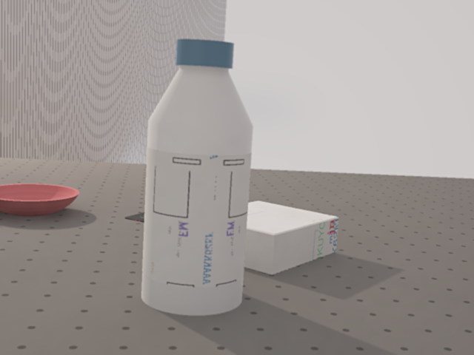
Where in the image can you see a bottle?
[197,186]

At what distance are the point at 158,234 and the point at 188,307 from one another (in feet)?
0.133

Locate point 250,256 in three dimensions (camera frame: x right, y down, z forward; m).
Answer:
(0.009, 0.051, 0.401)

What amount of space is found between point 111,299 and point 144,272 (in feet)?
0.078

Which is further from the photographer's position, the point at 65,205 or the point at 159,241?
the point at 65,205

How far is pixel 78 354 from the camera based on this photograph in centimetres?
26.6

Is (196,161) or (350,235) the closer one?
(196,161)

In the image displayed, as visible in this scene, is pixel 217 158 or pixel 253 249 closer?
pixel 217 158

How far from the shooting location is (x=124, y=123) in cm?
501.1

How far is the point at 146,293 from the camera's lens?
329mm

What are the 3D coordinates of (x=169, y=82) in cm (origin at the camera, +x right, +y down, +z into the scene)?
(-58.3, -81.9, 535.6)

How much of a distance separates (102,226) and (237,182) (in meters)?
0.208

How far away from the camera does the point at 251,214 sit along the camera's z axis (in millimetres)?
441

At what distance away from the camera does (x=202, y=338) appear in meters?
0.290

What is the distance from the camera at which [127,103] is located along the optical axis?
5.000 metres

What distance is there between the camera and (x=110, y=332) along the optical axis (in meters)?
0.291

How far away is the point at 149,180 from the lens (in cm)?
32.1
